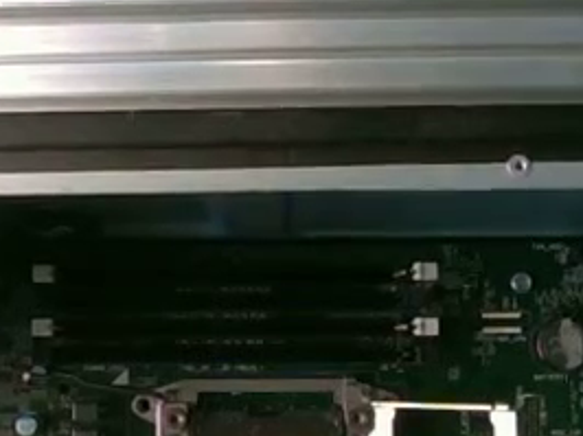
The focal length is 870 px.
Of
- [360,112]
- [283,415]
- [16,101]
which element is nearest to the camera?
[360,112]

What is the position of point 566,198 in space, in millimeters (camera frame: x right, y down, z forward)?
(83, -6, 269)

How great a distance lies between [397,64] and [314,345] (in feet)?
0.411

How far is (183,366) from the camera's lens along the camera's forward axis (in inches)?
13.06

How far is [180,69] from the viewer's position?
1.222 feet

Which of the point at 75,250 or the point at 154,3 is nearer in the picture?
the point at 75,250

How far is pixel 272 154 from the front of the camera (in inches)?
7.61

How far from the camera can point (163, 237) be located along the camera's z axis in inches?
13.39

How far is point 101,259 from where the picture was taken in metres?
0.339

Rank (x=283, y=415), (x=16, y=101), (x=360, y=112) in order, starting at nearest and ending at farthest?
1. (x=360, y=112)
2. (x=283, y=415)
3. (x=16, y=101)

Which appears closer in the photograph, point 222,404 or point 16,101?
point 222,404

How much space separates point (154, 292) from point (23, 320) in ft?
0.174

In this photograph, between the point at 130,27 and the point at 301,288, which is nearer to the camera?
the point at 301,288

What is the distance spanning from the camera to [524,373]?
335mm

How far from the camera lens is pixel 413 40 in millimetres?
375

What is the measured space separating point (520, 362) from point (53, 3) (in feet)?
0.803

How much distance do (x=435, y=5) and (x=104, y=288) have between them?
0.182 metres

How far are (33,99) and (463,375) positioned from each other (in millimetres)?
212

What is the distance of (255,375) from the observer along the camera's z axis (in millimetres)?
332

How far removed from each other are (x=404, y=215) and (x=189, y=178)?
123mm

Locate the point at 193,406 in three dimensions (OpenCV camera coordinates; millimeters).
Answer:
(-38, 73, 328)

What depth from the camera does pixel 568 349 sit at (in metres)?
0.331

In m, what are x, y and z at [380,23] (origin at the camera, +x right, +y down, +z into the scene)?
(0.037, -0.081, 0.376)
